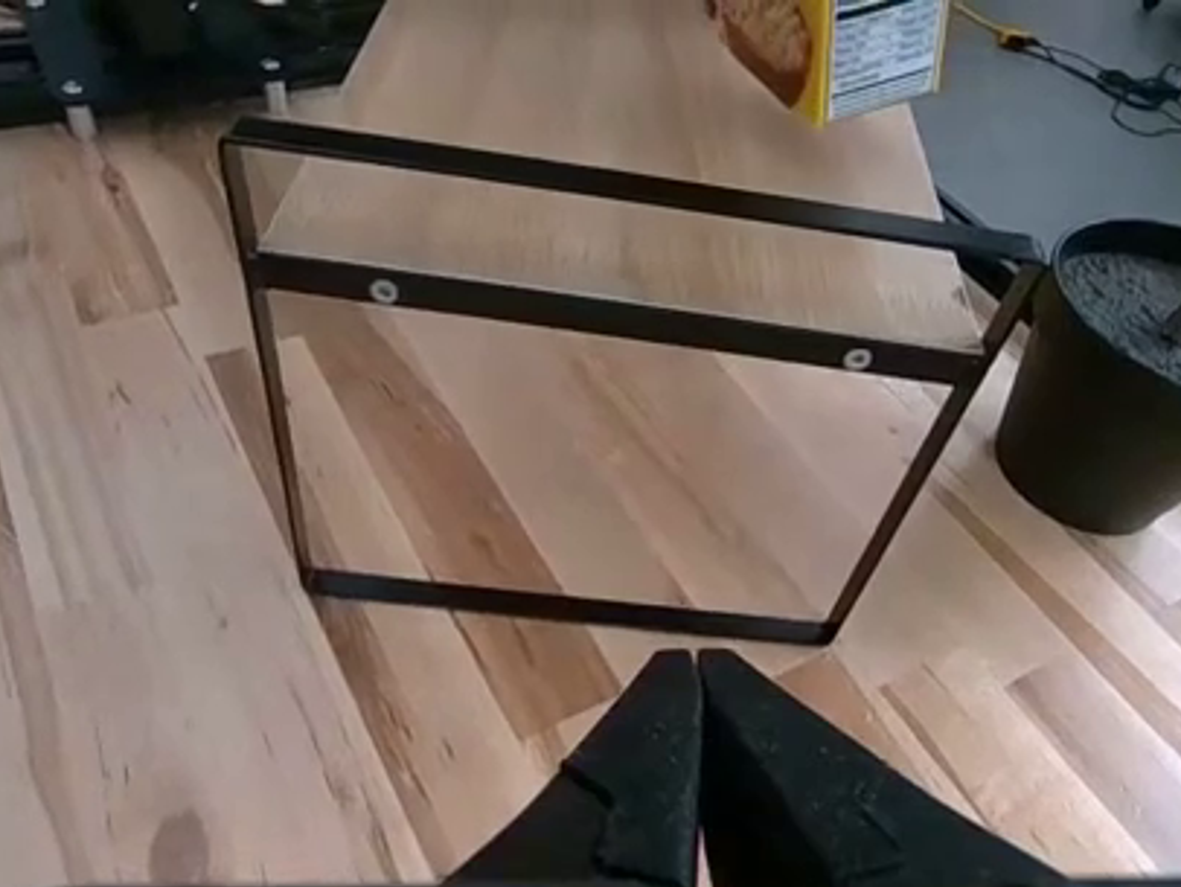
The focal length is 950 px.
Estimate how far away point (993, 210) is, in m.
2.315
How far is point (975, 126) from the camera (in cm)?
261.5
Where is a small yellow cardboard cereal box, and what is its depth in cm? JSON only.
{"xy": [839, 53], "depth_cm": 28.5}
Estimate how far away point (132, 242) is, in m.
0.469
